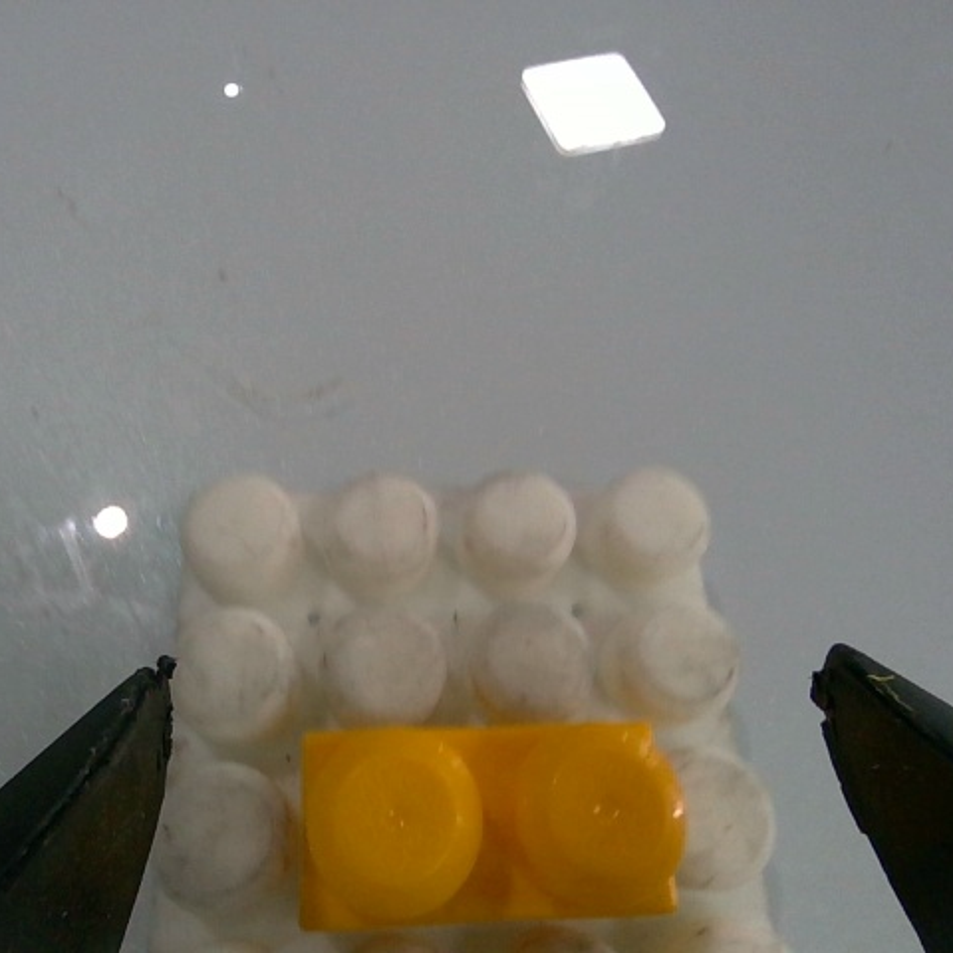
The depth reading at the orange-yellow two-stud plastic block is 4.8 inches.
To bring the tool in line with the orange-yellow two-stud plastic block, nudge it right.
